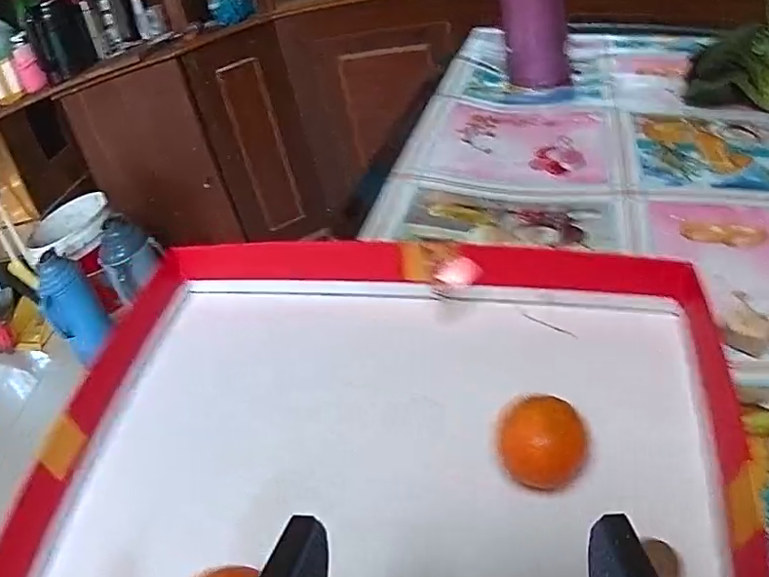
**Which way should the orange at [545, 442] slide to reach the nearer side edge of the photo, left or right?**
right

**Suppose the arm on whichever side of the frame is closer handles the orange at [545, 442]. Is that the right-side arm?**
yes

